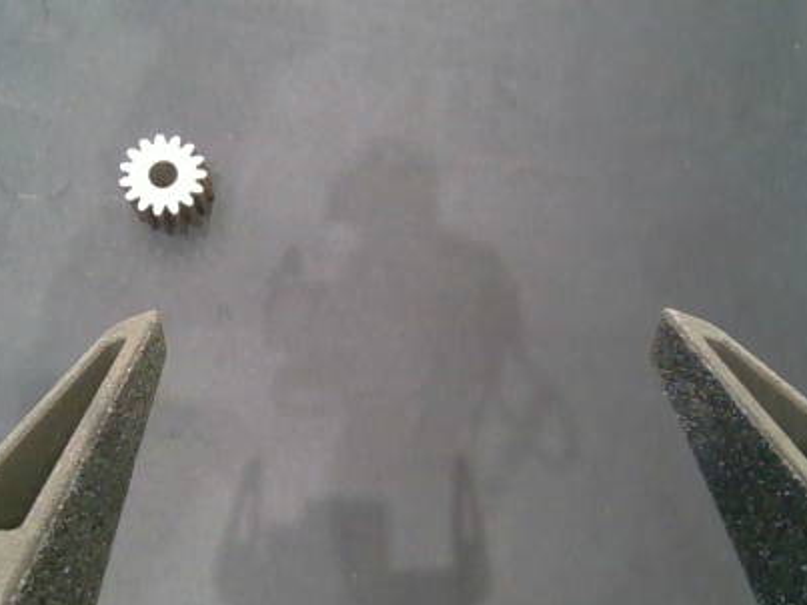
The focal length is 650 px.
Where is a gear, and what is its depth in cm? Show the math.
Pixel: (165, 181)
Opposite edges: (140, 144), (196, 222)
Size in the image = sqrt((196 - 140)^2 + (222 - 144)^2) = 96 px
Real size: about 4.6 cm
Depth = focal length * real size / size in the image = 650 * 4.6 / 96 = 31.1 cm
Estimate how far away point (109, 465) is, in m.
0.099
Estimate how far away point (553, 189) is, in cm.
35.7
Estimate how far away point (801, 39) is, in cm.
38.0
